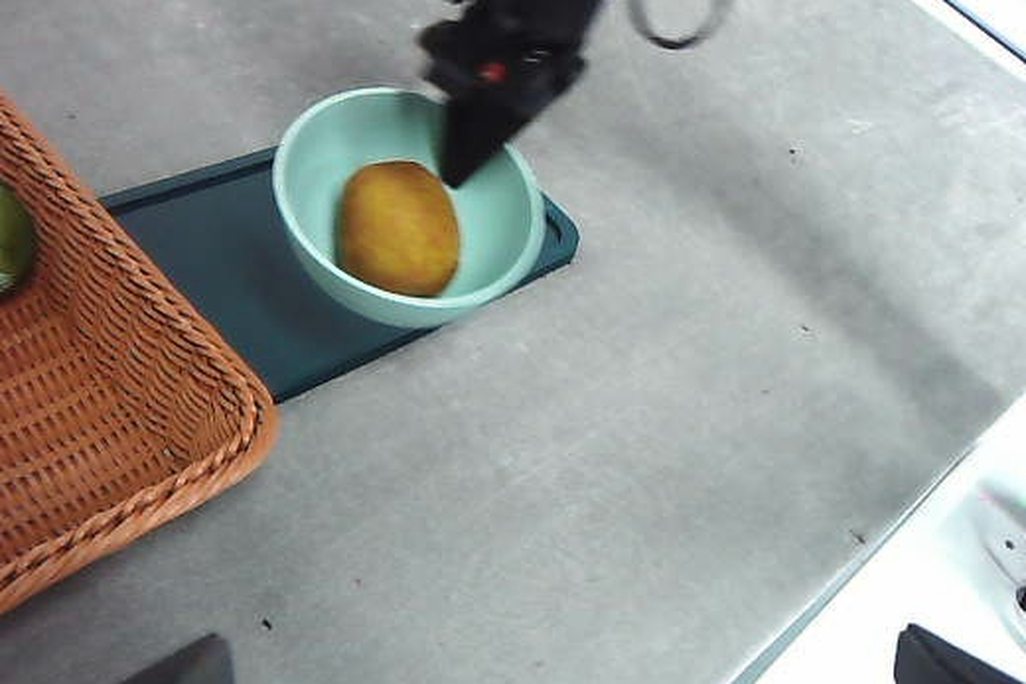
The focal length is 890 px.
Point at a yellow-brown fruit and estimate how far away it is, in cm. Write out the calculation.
Pixel: (397, 229)
Edges: (338, 228), (458, 228)
Span in pixels = 458 - 338 = 120 px
True span ~ 6.5 cm
Distance from the camera = focal length * true span / span in pixels = 890 * 6.5 / 120 = 48.2 cm
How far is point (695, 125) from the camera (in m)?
0.716
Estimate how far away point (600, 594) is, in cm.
44.7
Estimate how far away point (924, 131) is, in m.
0.807
